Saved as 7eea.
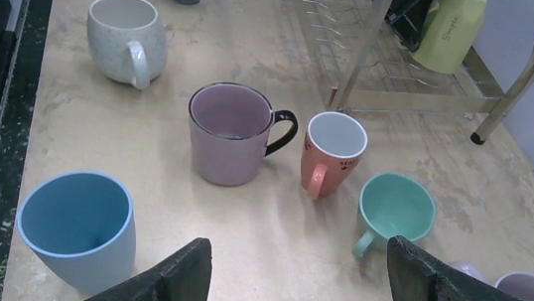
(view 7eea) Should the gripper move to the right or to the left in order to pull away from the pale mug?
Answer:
Right
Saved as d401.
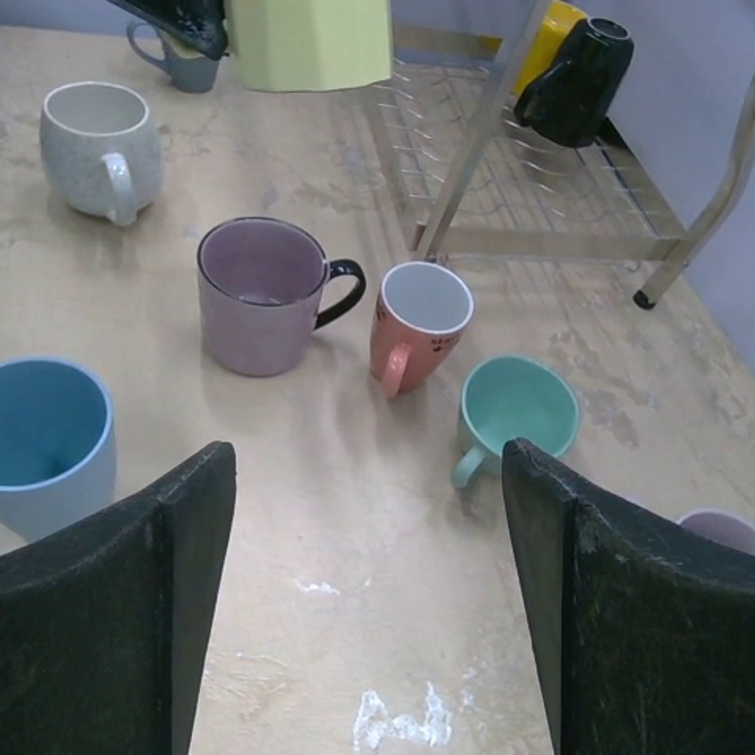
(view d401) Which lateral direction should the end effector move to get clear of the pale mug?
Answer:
Right
